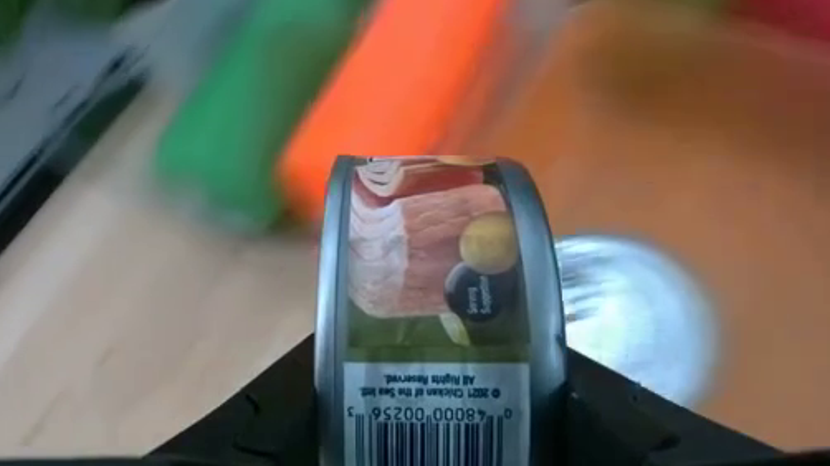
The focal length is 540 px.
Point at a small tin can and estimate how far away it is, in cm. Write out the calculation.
Location: (437, 341)
Edges: (314, 347), (564, 347)
Apparent span = 564 - 314 = 250 px
Actual span ≈ 3.5 cm
Distance from the camera = focal length * actual span / apparent span = 540 * 3.5 / 250 = 7.6 cm
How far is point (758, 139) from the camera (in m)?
0.251
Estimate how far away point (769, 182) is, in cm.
24.9
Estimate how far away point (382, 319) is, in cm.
7.3
